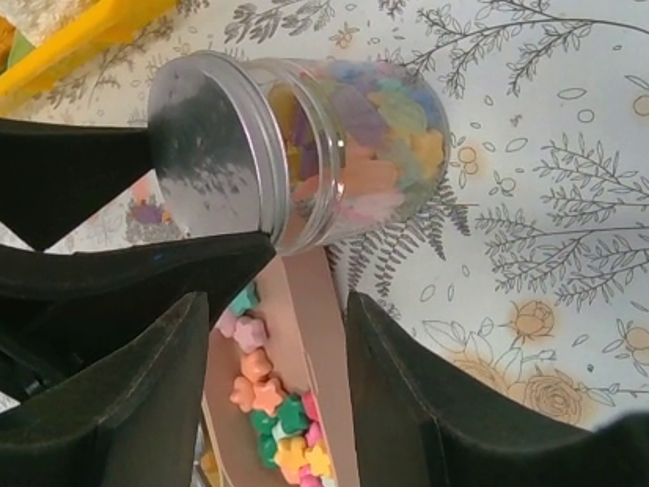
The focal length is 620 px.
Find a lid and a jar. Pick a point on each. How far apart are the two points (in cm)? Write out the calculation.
Lid: at (212, 128), depth ≈ 22.8 cm
Jar: at (310, 154), depth ≈ 22.9 cm
Gap across the image ≈ 3.7 cm
Depth gap = 22.9 − 22.8 = 0.1 cm
Distance = √(gap across the image² + depth gap²) = √(3.7² + 0.1²) = 3.7 cm
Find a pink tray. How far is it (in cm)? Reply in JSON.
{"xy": [300, 311], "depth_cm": 33.4}
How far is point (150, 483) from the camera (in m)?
0.086
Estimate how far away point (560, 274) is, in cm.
27.7
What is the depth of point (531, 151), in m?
0.275
